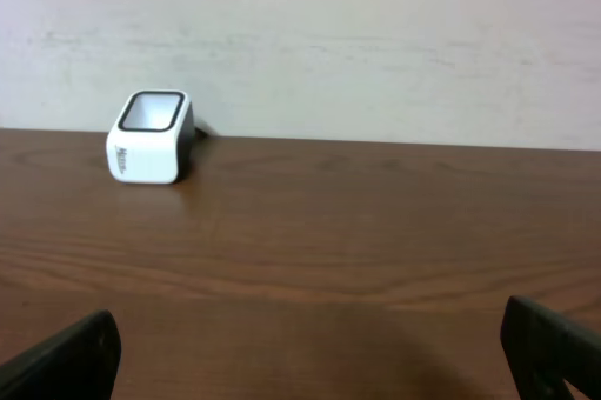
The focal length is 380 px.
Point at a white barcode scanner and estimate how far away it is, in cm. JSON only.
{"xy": [152, 135], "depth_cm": 46.0}
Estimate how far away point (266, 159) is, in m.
0.555
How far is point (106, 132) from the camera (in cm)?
63.5
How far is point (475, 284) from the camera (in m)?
0.342
